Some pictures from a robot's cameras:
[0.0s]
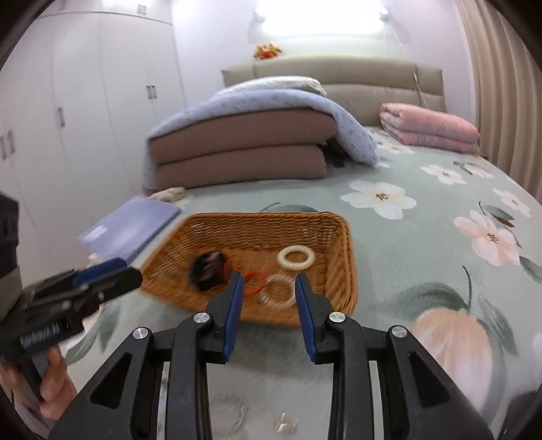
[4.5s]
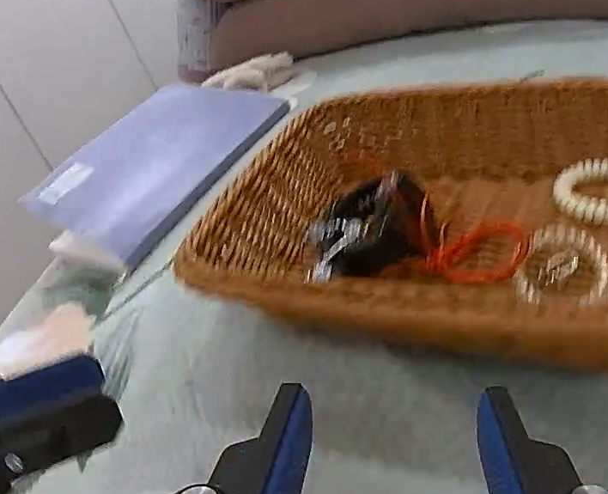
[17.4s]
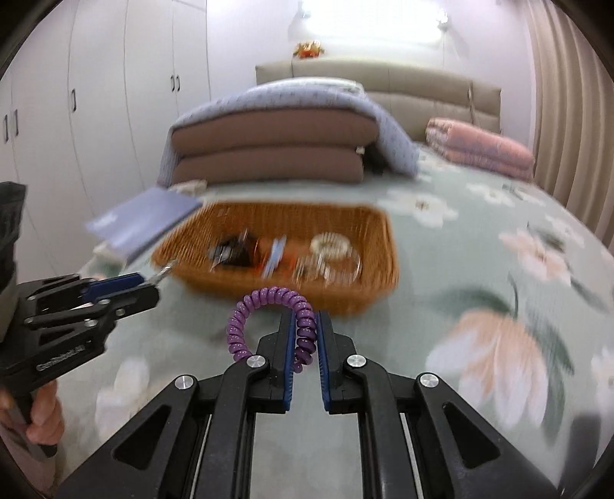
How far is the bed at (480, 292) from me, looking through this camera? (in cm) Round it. 26 centimeters
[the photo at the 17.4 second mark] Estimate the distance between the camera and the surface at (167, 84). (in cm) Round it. 108 centimeters
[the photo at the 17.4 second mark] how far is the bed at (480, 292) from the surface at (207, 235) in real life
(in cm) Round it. 41 centimeters
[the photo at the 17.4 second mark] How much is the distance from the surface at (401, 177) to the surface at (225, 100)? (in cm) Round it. 58 centimeters
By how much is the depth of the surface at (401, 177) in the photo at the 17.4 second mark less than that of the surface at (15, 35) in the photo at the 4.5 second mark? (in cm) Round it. 39 centimeters
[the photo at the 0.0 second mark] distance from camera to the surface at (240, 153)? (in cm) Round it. 60 centimeters
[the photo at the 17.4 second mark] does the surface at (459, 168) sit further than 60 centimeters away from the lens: Yes
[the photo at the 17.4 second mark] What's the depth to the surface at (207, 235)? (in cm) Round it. 35 centimeters
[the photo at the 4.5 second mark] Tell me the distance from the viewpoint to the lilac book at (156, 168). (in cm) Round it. 50 centimeters
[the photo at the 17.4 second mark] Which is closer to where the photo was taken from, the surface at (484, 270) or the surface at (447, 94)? The surface at (484, 270)
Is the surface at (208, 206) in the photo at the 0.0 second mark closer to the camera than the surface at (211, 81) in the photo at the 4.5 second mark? Yes
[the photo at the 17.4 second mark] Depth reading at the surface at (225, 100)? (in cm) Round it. 54 centimeters
